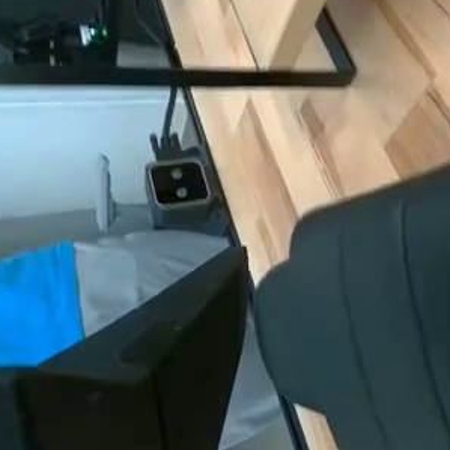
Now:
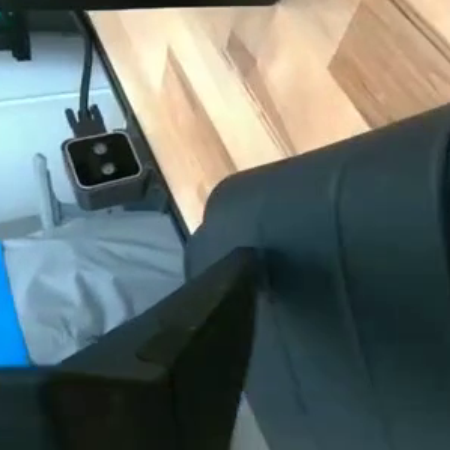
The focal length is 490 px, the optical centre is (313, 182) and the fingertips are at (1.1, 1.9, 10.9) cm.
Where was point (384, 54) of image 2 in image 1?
[430, 149]
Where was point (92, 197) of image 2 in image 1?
[165, 215]
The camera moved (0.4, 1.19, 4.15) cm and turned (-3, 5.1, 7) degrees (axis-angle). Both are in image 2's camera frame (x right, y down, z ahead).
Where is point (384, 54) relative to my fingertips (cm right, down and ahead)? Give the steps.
In image 1: (430, 149)
Lens distortion: small
With the camera's turn undone = (430, 149) rotated by (3, -5.1, -7) degrees = (379, 113)
Disparity in y = 113 - 54 = 59 px
Pixels from centre = 113 - 182 = -69 px
Depth = (focal length · move down - pixels from centre · move ahead) / disparity = (490 · 1.19 - (-69) · 4.15) / 59 = (583.1 - (-286.35)) / 59 = 869.45 / 59 = 14.7 cm
Right of the camera = (x - centre x) · depth / focal length = (384 - 313) · 14.7 / 490 = 2.1 cm
Down from the camera = (y - centre y) · depth / focal length = (54 - 182) · 14.7 / 490 = -3.8 cm
From the fingertips = (right, down, depth) - fingertips = (2.1, -3.8, 14.7) - (1.1, 1.9, 10.9) = (1.0, -5.7, 3.8) cm
Between the fingers? no
